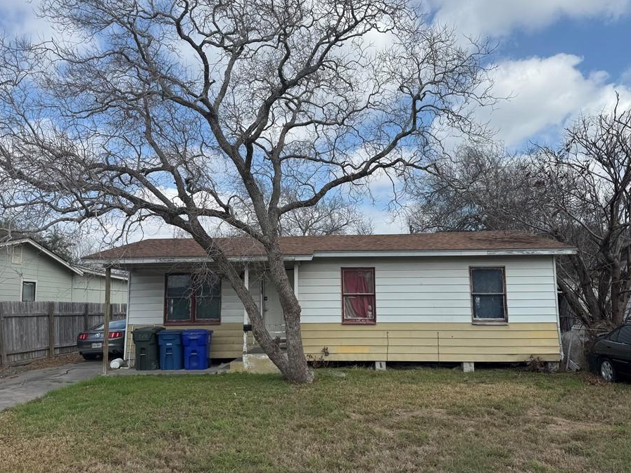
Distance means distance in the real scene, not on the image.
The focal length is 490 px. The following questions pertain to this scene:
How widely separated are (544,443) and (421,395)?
2929mm

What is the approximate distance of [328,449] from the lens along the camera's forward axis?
5694mm

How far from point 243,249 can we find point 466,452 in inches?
261

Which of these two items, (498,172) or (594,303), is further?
(498,172)

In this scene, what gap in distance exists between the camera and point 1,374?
1231 centimetres

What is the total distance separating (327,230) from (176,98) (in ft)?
78.6

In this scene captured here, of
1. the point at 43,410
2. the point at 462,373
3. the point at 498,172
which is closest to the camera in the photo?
the point at 43,410

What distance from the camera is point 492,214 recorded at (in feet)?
52.4

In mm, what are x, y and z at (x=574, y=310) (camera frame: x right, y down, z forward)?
(7046, 2014, 13492)

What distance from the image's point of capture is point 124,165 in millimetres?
8811

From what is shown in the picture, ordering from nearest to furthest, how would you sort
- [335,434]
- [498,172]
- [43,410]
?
1. [335,434]
2. [43,410]
3. [498,172]

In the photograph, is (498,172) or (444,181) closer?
(444,181)

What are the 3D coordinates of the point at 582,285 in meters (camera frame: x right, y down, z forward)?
(7.13, 1.32, 13.23)

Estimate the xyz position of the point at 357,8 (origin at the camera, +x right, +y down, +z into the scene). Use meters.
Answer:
(0.83, -4.52, 9.80)

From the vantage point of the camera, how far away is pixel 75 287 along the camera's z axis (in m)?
20.9

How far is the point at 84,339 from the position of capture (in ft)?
50.0

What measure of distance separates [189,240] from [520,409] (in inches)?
380

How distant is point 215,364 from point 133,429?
251 inches

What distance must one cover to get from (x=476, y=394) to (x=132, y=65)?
355 inches

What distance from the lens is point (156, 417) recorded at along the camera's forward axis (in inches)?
280

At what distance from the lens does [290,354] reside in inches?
379

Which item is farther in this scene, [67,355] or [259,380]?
[67,355]

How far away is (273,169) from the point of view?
1070cm
